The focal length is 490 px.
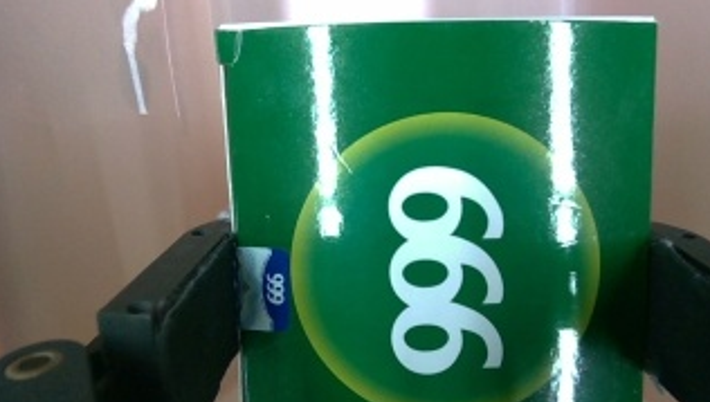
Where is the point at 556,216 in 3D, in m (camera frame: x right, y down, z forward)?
(0.035, 0.003, 0.081)

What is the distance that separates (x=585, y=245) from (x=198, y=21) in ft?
0.563

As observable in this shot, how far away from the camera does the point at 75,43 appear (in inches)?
7.91

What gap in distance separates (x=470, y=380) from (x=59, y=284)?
198 millimetres

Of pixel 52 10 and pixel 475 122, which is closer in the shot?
pixel 475 122

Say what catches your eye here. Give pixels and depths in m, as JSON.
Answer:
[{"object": "green box", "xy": [437, 268], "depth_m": 0.084}]

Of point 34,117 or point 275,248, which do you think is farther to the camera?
point 34,117

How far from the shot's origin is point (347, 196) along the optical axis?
0.085 m

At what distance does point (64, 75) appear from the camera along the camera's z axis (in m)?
0.203

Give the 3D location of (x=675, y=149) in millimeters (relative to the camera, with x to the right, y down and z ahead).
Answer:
(131, -21, 190)

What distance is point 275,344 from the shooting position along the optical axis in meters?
0.090

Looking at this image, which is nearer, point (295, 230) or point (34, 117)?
point (295, 230)

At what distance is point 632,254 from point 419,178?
0.040m

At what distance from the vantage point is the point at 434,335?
0.279 feet

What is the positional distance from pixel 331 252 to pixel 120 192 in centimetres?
15.4

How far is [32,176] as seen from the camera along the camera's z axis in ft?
0.690

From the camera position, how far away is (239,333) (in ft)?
0.298

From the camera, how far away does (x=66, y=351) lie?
0.067 meters
